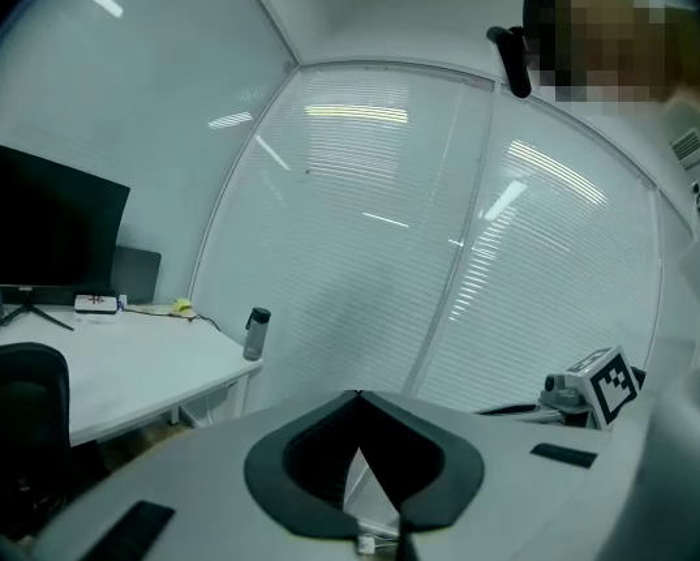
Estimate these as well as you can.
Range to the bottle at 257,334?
70.3 centimetres.
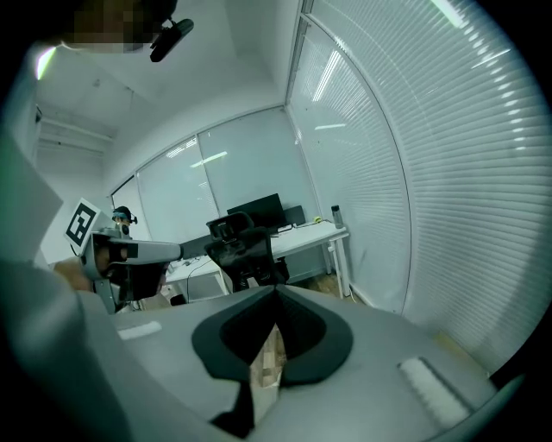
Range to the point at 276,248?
112.4 centimetres.
